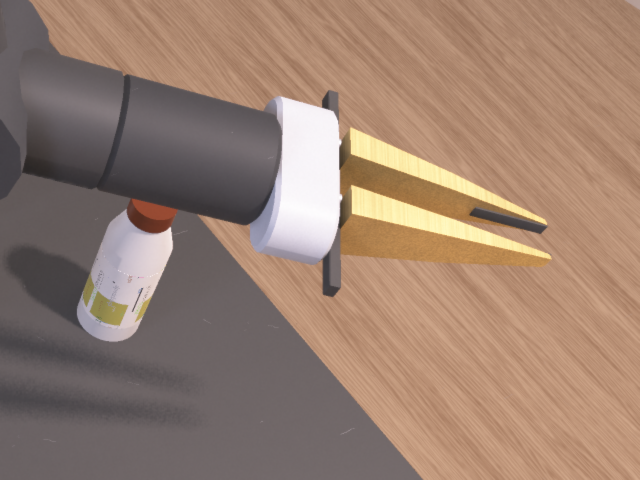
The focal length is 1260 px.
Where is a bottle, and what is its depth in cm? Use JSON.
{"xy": [126, 271], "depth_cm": 80.4}
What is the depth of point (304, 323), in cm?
187.2
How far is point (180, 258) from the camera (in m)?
0.93
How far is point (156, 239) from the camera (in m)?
0.79
